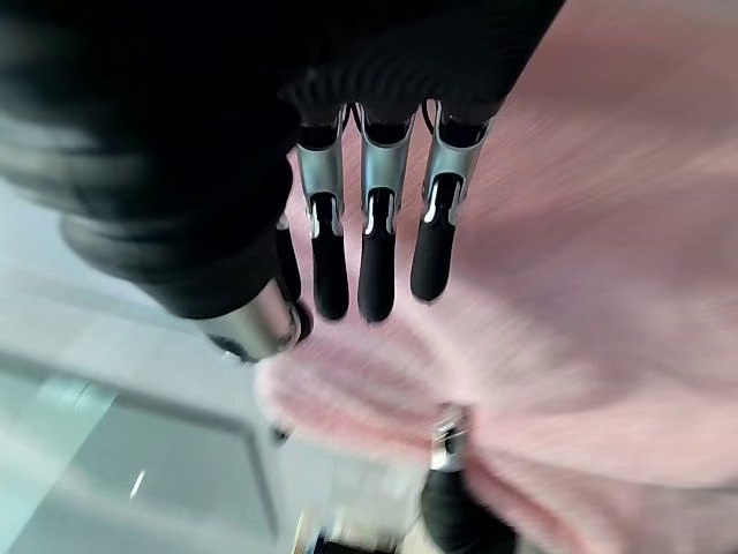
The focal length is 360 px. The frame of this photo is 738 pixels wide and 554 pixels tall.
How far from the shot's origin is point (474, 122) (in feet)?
0.350

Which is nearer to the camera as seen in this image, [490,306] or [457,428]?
[490,306]

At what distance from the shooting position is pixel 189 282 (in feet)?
0.222

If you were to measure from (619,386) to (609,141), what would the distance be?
0.124 m

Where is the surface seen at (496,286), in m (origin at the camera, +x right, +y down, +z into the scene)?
(0.073, -0.003, 0.185)

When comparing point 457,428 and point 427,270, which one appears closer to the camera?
point 427,270

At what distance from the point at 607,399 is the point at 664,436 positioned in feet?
0.136

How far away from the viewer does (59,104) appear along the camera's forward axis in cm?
4.2

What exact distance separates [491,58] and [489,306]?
0.453 ft

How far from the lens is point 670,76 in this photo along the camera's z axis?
146mm

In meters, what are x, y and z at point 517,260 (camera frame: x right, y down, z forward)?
(0.082, -0.016, 0.181)

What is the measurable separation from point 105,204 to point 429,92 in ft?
0.205

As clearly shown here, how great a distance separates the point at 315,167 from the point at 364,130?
0.064 ft

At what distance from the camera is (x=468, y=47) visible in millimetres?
67

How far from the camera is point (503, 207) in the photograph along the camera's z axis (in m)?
0.178

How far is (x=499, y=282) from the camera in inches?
7.24

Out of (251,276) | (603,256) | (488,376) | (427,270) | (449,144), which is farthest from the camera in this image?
(488,376)

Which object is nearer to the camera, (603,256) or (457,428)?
(603,256)

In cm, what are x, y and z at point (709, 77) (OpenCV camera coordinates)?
(14.2, -8.4, 14.3)

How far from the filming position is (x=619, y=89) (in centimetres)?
15.2

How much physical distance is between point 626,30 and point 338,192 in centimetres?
12.8

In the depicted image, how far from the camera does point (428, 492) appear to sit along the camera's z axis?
266 mm

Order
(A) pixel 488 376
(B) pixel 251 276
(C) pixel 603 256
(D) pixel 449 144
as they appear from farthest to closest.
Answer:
1. (A) pixel 488 376
2. (C) pixel 603 256
3. (D) pixel 449 144
4. (B) pixel 251 276
